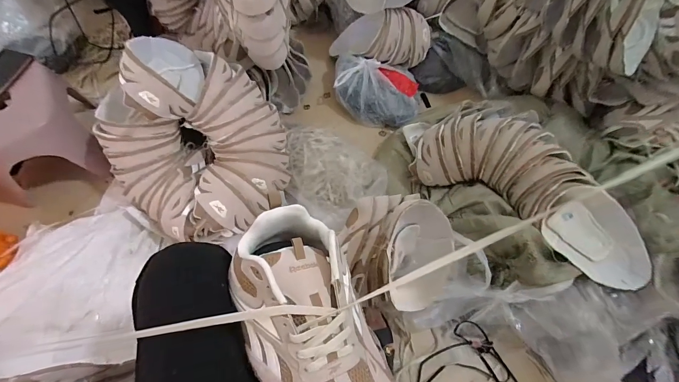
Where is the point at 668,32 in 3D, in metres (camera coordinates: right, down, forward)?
(0.682, -0.328, 0.636)

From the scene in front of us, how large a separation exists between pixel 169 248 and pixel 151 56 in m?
0.516

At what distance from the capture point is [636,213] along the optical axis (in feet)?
2.221

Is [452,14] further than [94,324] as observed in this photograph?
Yes

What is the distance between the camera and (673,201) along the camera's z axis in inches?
27.73

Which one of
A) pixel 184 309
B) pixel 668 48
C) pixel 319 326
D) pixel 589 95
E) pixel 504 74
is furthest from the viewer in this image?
pixel 504 74

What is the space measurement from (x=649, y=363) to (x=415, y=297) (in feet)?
1.532

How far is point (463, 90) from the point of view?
96.5 centimetres

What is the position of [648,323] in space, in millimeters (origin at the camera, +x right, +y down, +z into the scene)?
(592, 253, 587)

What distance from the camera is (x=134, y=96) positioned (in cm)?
57.5

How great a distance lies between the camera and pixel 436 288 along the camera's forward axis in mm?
608

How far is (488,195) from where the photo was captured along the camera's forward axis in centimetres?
68.7

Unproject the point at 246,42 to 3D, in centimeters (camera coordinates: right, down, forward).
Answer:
(-20.9, -33.2, 68.7)

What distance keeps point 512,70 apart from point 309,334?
925mm

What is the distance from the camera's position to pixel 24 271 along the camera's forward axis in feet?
1.921

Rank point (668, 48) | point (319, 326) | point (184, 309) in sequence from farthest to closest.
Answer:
point (668, 48)
point (184, 309)
point (319, 326)

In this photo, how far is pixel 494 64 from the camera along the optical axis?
3.012 feet

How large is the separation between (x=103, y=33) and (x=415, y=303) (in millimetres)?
1288

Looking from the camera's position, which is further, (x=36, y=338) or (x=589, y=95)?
(x=589, y=95)

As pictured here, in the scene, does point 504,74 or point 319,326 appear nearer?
point 319,326

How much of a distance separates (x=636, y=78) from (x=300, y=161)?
2.546 ft

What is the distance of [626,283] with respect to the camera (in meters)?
0.622
